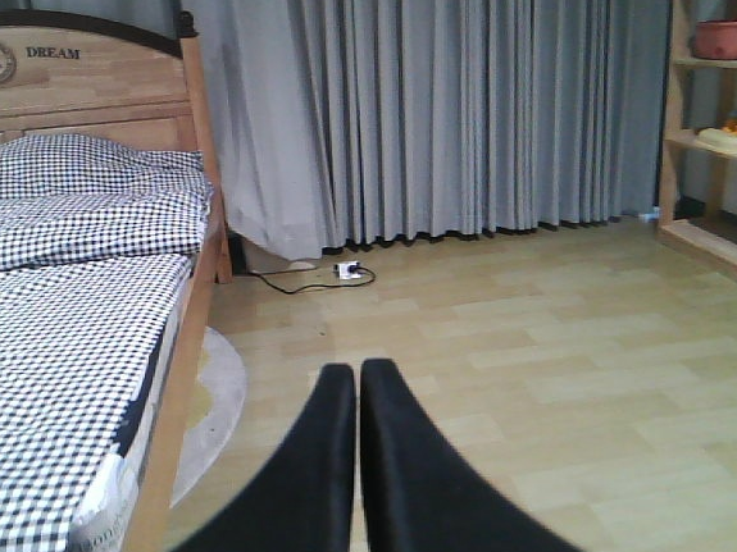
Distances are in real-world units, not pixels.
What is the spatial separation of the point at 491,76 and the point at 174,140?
141.8 cm

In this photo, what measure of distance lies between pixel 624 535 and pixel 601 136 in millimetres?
2204

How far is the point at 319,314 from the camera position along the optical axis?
2.424 m

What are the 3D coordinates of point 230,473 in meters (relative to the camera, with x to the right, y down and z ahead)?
(-0.315, 0.448, 1.467)

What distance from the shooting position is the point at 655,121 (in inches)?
121.33

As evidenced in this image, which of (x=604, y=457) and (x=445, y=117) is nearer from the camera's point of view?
(x=604, y=457)

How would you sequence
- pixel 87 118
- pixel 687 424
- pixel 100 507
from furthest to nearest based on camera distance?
1. pixel 87 118
2. pixel 687 424
3. pixel 100 507

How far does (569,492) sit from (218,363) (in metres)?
1.170

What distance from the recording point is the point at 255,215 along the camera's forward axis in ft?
8.825

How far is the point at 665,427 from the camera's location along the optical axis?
1685 millimetres

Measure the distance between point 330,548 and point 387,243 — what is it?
3.075 meters

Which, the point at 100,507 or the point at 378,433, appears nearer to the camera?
the point at 378,433

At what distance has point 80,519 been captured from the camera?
0.813 metres

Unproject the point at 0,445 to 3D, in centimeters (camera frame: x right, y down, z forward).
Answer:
(-49.4, 22.7, 86.0)

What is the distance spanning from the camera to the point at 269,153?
8.752ft

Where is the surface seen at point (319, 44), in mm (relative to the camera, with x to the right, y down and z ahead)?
(-208, -997, 2686)

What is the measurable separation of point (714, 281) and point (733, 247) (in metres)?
0.217

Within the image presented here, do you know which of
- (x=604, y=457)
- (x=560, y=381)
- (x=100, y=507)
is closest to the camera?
(x=100, y=507)

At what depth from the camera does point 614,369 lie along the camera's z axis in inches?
77.04

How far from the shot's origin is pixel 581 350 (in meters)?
2.077

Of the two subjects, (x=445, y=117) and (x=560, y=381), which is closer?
(x=560, y=381)

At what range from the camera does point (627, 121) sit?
3.056 metres

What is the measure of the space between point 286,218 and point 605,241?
147.9cm
